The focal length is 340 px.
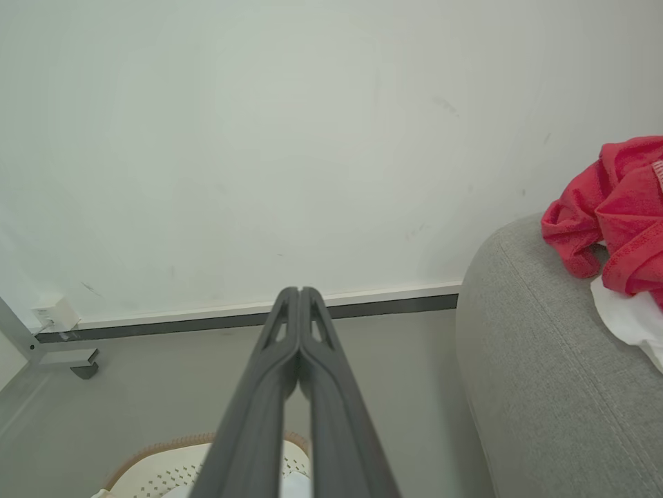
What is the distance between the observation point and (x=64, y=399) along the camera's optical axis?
756 mm

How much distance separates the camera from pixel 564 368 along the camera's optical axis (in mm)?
260

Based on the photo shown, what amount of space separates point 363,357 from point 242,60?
60.9cm

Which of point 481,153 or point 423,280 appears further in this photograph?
point 423,280

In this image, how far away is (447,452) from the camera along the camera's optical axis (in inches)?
20.47

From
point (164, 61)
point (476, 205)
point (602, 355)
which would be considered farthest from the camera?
point (476, 205)

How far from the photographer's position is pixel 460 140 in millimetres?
615

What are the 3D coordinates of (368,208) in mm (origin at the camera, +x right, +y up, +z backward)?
(71, 80, -688)

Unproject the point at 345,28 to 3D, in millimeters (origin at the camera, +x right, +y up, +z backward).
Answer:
(20, 338, -542)

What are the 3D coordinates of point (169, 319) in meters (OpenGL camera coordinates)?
(-0.443, -0.190, -0.870)

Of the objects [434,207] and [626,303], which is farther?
[434,207]

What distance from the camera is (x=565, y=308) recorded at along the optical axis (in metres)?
0.29

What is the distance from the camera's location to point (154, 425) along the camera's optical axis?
0.65m

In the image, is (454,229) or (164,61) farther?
(454,229)

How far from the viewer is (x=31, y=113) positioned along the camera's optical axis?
2.054ft

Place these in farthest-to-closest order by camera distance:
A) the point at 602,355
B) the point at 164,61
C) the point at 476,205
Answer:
the point at 476,205 > the point at 164,61 > the point at 602,355

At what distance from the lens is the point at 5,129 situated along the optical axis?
2.114ft

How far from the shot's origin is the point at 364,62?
56.3cm

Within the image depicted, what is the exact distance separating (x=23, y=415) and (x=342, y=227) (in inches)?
36.12

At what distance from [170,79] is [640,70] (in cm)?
75.8

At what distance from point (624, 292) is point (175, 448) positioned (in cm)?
54.1

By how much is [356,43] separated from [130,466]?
27.98 inches

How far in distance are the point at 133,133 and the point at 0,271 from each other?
64.9cm
